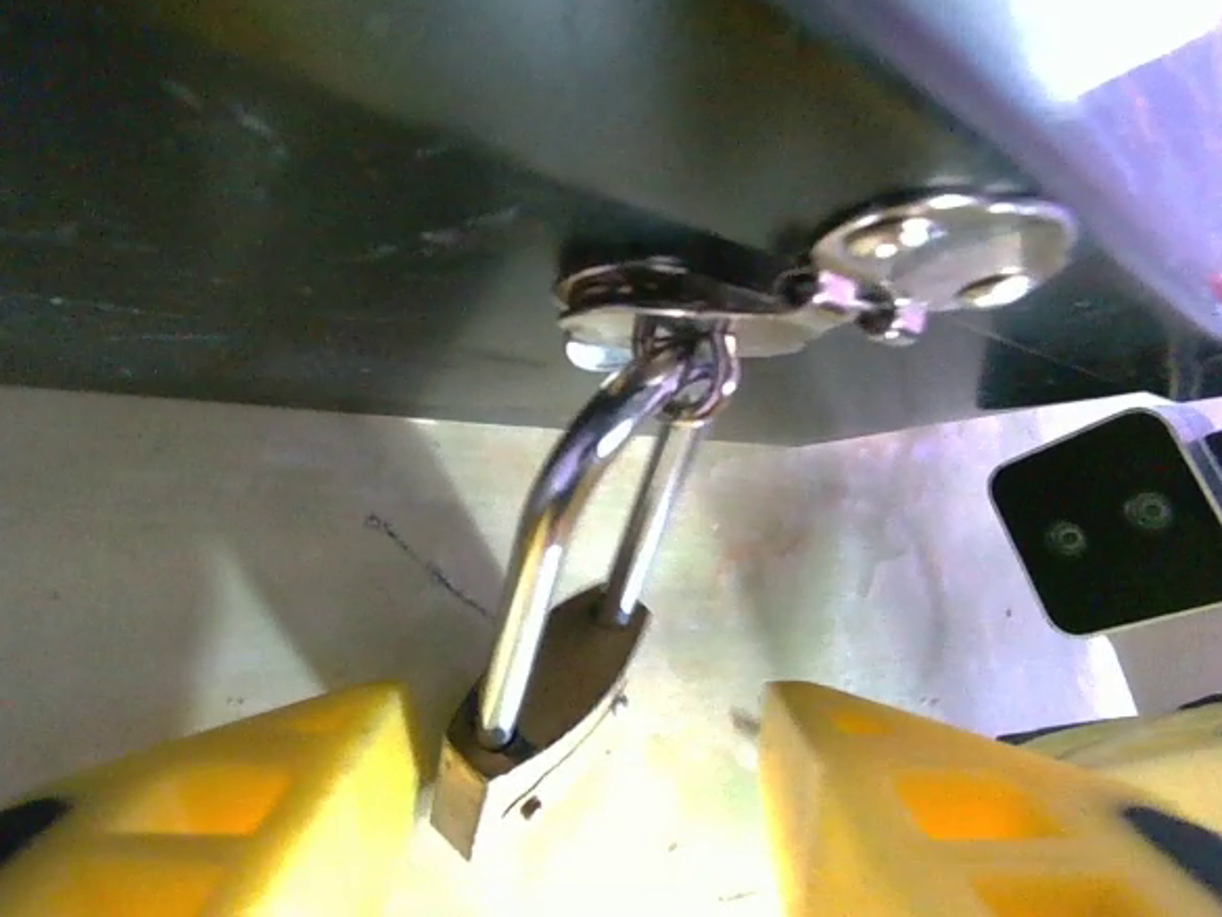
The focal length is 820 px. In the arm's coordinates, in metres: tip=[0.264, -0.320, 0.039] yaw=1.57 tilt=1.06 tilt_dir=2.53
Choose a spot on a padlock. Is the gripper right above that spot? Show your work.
Padlock: pixel (546, 719)
Where the gripper would land: (585, 671)
Offset right in the image ≈ -0.006 m
Offset up in the image ≈ -0.005 m
Image right, in the arm's axes = (cos(yaw), sin(yaw)) = (cos(1.57), sin(1.57)) = (0.001, 1.000)
Image up, in the arm's axes = (-sin(yaw), cos(yaw)) = (-1.000, 0.001)
Move = offset right × image right + offset up × image up = -0.006 × (0.001, 1.000) + (-0.005) × (-1.000, 0.001) = (0.005, -0.006) m
Target = tip + move = (0.264, -0.320) + (0.005, -0.006) = (0.269, -0.326) m
Distance to move = √(0.005² + (-0.006)²) = 0.008 m
Lined up (within 0.02 m)? 0.008 < 0.02, so yes
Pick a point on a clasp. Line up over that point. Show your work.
Clasp: pixel (744, 301)
Where the gripper would land: (585, 671)
Offset right in the image ≈ -0.026 m (measured in the arm's xy plane; from this camera angle, the point appears right of the landing spot)
Offset up in the image ≈ 0.026 m
Image right, in the arm's axes = (cos(yaw), sin(yaw)) = (cos(1.57), sin(1.57)) = (0.001, 1.000)
Image up, in the arm's axes = (-sin(yaw), cos(yaw)) = (-1.000, 0.001)
Move = offset right × image right + offset up × image up = -0.026 × (0.001, 1.000) + 0.026 × (-1.000, 0.001) = (-0.026, -0.026) m
Target = tip + move = (0.264, -0.320) + (-0.026, -0.026) = (0.238, -0.346) m
Distance to move = √((-0.026)² + (-0.026)²) = 0.037 m
Already lined up (within 0.02 m)? 0.037 ≥ 0.02, so no
